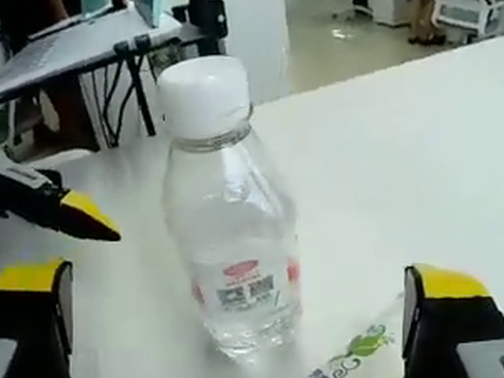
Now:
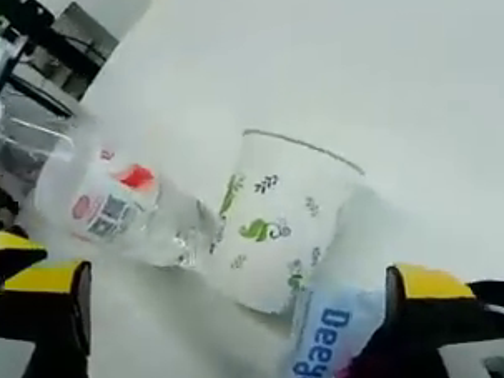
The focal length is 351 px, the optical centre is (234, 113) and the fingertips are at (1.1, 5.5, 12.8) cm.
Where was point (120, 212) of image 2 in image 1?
[261, 293]
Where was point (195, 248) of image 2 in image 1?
[261, 349]
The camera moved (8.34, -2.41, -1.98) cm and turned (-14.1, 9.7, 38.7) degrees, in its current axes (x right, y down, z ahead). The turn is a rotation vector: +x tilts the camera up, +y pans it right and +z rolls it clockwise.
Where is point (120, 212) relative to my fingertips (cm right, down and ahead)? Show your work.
Same point in image 1: (261, 293)
Lens distortion: too large to triangulate
Depth ≈ 17.3 cm
Right of the camera ≈ -6.0 cm
Down from the camera ≈ 5.2 cm
From the fingertips = (right, down, depth) − fingertips = (-6.0, 5.2, 17.3) − (1.1, 5.5, 12.8) = (-7.1, -0.3, 4.5) cm
If I closed now, would that point be between the fingertips? no
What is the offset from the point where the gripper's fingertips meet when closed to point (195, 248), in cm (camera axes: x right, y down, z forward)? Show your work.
Same point in image 1: (261, 349)
Lens distortion: too large to triangulate
Depth ≈ 22.2 cm
Right of the camera ≈ -2.6 cm
Down from the camera ≈ 9.0 cm
From the fingertips = (right, down, depth) − fingertips = (-2.6, 9.0, 22.2) − (1.1, 5.5, 12.8) = (-3.7, 3.5, 9.4) cm
If I closed now, would that point be between the fingertips? no
